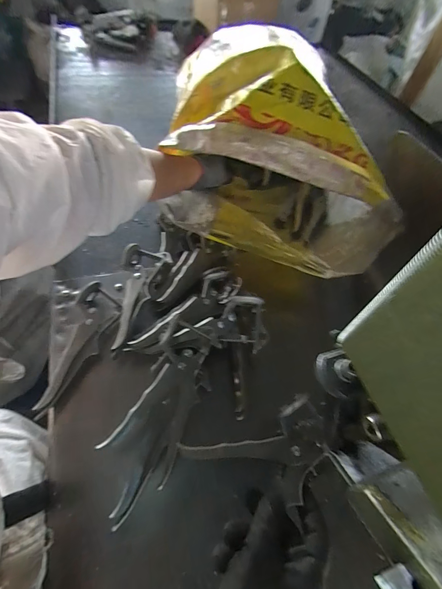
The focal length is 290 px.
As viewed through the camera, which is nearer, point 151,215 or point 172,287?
point 172,287

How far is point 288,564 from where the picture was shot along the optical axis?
0.212 m

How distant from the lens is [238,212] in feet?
1.436

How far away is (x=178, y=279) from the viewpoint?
417 mm

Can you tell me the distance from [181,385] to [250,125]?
316 millimetres

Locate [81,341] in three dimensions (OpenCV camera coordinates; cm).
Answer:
(-17.6, 5.9, 36.0)

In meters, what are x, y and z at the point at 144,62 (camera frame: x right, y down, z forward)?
(-0.242, -0.728, 0.895)

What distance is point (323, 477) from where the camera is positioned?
318mm

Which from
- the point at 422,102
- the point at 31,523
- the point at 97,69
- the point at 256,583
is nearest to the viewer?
the point at 256,583

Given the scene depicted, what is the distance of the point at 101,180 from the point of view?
0.276 metres

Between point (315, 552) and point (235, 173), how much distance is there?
60.3 centimetres

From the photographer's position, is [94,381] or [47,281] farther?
[47,281]

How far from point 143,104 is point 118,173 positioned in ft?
2.254

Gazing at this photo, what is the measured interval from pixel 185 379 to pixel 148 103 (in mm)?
808

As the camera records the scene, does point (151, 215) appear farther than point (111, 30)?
No

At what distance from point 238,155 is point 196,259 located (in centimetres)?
15.8

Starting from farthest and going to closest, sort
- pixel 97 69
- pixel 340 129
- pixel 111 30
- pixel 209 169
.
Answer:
pixel 111 30, pixel 97 69, pixel 209 169, pixel 340 129

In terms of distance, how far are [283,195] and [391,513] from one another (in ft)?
1.724

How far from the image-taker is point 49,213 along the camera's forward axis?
0.732 ft

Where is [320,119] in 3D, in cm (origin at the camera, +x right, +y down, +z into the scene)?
(12.3, -21.6, 35.2)

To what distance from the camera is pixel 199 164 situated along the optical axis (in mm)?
407

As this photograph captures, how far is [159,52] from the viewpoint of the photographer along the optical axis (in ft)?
3.356

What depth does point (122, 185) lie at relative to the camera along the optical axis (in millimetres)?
293
